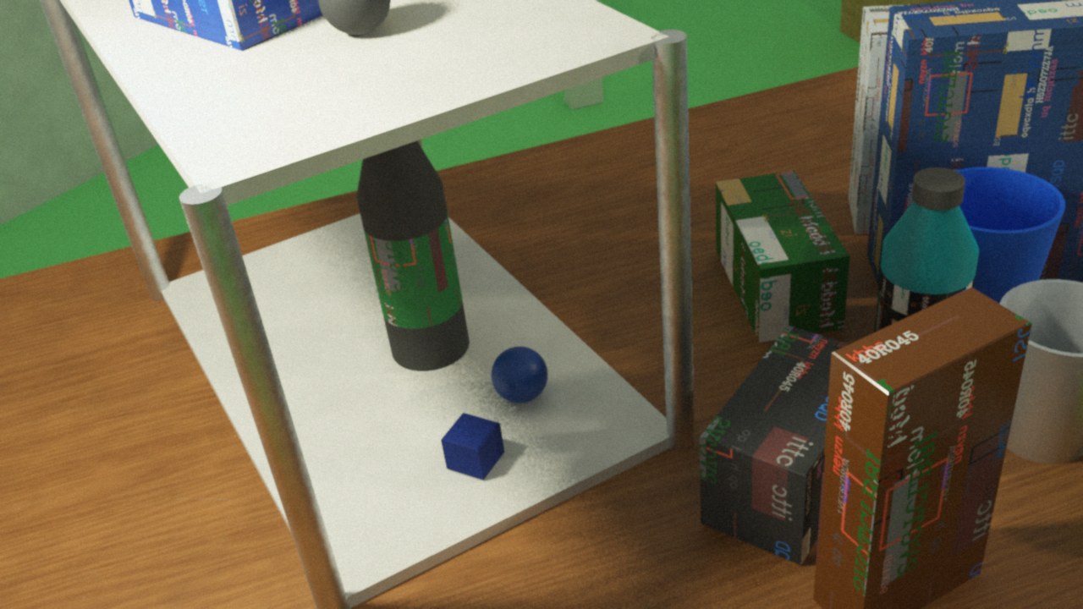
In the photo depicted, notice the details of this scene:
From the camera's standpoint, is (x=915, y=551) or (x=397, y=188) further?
(x=397, y=188)

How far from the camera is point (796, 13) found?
10.336 ft

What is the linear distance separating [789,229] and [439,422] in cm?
29.5

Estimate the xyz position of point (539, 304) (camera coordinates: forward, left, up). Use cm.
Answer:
(86.7, 0.2, 0.0)

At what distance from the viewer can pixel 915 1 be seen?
106.62 inches

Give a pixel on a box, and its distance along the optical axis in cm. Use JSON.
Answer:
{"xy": [781, 255], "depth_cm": 78.6}

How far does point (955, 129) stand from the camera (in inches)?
29.94

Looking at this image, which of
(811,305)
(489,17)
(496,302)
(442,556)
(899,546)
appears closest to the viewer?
(899,546)

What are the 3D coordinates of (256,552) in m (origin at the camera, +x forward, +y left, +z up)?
(0.694, 0.181, -0.158)

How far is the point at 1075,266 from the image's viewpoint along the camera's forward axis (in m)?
0.822

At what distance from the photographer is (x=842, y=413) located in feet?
1.734

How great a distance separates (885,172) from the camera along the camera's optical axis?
812mm

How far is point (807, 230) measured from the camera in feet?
2.657

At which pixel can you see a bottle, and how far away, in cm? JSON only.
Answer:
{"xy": [413, 258], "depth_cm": 75.3}

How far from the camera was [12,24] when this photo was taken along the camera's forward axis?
2457 mm

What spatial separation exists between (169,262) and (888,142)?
0.627 meters

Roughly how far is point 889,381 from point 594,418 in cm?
28.6

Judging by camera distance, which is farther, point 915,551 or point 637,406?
point 637,406

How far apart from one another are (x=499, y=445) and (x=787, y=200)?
30.6cm
